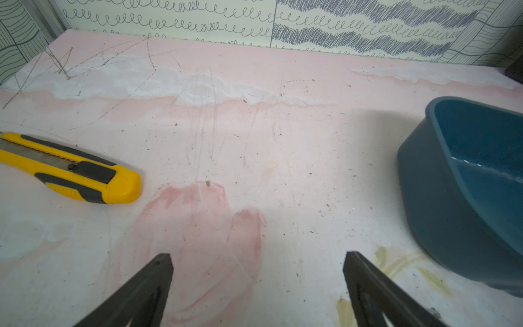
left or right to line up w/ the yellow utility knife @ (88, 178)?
left
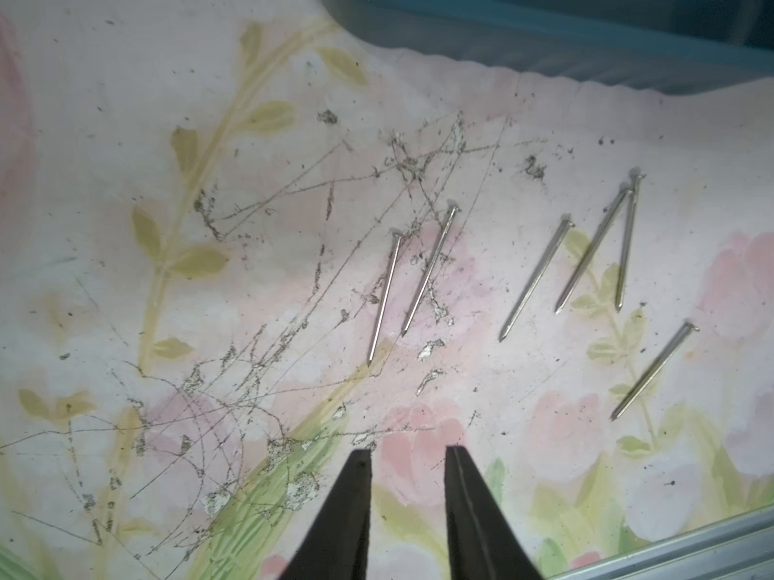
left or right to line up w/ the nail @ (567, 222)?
right
